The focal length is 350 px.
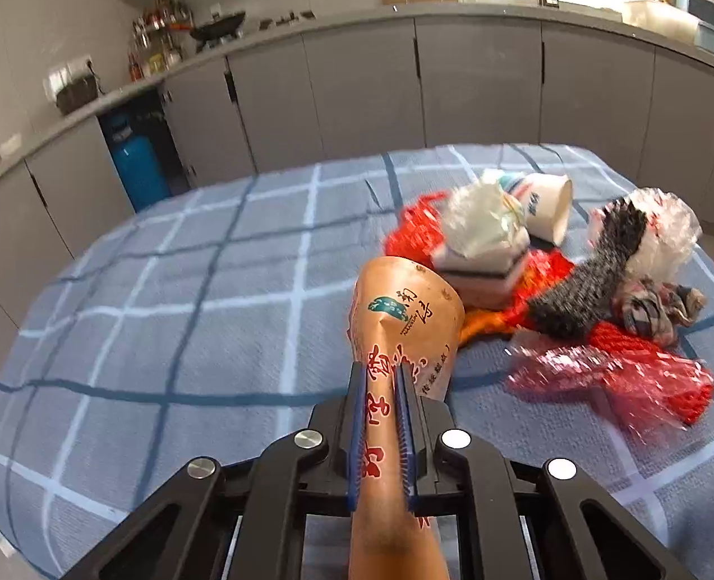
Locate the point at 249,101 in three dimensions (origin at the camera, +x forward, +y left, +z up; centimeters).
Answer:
(129.4, 47.6, 81.6)

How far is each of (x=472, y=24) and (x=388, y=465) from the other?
4.033 ft

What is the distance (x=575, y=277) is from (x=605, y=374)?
6.5 cm

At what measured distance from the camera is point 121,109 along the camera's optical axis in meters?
1.285

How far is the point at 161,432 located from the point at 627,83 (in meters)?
1.418

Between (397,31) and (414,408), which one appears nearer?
(414,408)

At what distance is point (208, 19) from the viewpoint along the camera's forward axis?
1.504 meters

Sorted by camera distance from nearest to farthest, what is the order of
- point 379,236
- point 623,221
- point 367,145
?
1. point 623,221
2. point 379,236
3. point 367,145

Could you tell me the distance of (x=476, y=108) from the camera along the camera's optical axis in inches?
40.97

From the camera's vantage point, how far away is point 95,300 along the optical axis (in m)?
0.353

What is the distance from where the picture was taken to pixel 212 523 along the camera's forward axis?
0.053 m

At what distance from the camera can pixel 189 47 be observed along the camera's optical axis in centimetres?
159.1

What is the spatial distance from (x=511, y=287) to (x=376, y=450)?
163 mm

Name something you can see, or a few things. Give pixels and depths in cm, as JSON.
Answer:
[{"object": "white paper cup", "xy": [546, 206], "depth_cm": 26.3}, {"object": "dark knitted sock", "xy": [597, 273], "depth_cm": 18.3}, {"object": "orange paper bag", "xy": [403, 324], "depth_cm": 13.6}]

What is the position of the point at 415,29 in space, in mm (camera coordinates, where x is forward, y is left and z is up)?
(910, -183, 877)

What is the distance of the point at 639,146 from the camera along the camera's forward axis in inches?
33.87

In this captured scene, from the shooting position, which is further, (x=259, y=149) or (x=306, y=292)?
(x=259, y=149)

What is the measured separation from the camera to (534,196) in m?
0.271
